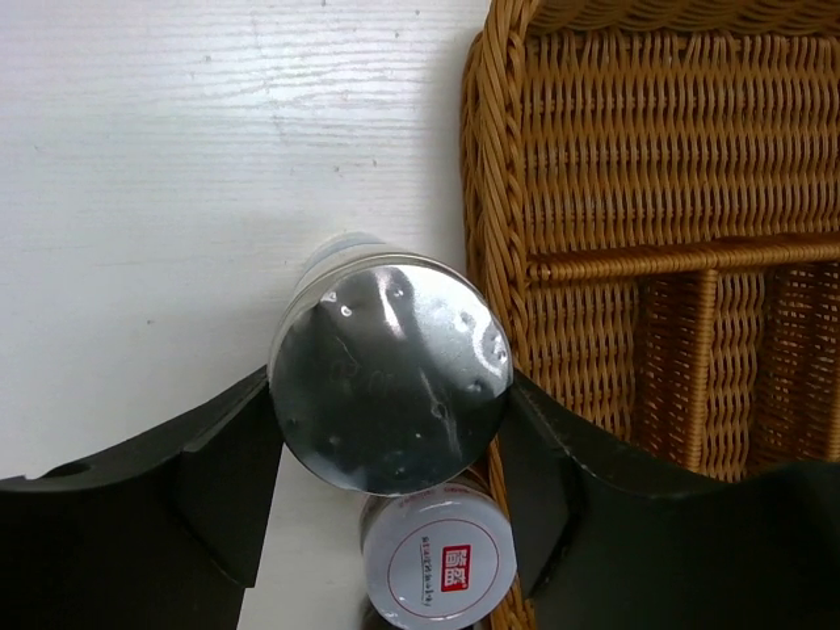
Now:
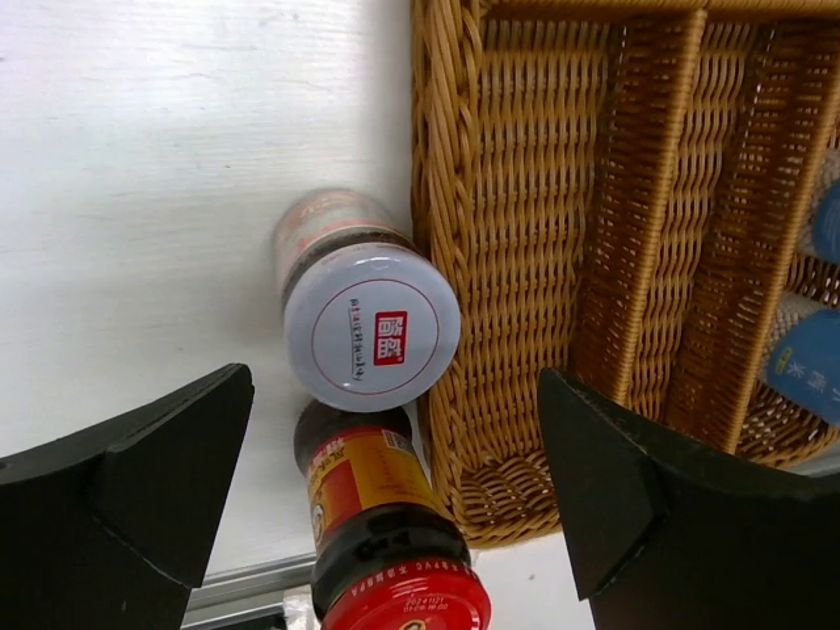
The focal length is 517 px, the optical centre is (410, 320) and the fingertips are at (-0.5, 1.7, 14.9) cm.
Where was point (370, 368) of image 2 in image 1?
[438, 594]
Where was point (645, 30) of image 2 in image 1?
[666, 278]
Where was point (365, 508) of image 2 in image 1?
out of view
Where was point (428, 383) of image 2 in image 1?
[490, 607]
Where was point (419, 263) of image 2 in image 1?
[480, 503]
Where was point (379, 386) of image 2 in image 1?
[446, 610]
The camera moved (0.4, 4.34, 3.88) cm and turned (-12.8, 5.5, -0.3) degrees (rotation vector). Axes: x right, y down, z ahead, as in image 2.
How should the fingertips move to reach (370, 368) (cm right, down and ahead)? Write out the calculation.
Same point in image 1: (438, 594)
Lens distortion: small
Corrected for the turn = (438, 594) rotated by (12.8, -5.5, 0.3) degrees = (387, 460)
Shift in y = 460 − 368 = 92 px
Pixels from centre = 460 − 320 = 140 px
Depth = (focal length × move down − pixels from centre × move ahead) ÷ shift = (517 × 4.34 − 140 × 3.88) ÷ 92 = (2243.78 − 543.2) ÷ 92 = 1700.58 ÷ 92 = 18.5 cm
Right of the camera = (x − centre x) × depth ÷ focal length = (370 − 410) × 18.5 ÷ 517 = -1.4 cm
Down from the camera = (y − centre y) × depth ÷ focal length = (368 − 320) × 18.5 ÷ 517 = 1.7 cm
From the fingertips = (right, down, depth) − fingertips = (-1.4, 1.7, 18.5) − (-0.5, 1.7, 14.9) = (-0.9, 0.0, 3.6) cm
Would the fingertips close on that exact spot? no
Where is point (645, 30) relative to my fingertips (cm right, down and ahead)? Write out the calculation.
Same point in image 1: (666, 278)
Lens distortion: small
Corrected for the turn = (666, 278) rotated by (12.8, -5.5, 0.3) degrees = (617, 163)
Shift in y = 163 − 30 = 133 px
Pixels from centre = 163 − 320 = -157 px
Depth = (focal length × move down − pixels from centre × move ahead) ÷ shift = (517 × 4.34 − (-157) × 3.88) ÷ 133 = (2243.78 − (-609.16)) ÷ 133 = 2852.94 ÷ 133 = 21.5 cm
Right of the camera ≈ 9.9 cm
Down from the camera ≈ -12.2 cm
From the fingertips = (right, down, depth) − fingertips = (9.9, -12.2, 21.5) − (-0.5, 1.7, 14.9) = (10.4, -13.9, 6.6) cm
Would the fingertips close on that exact spot? no
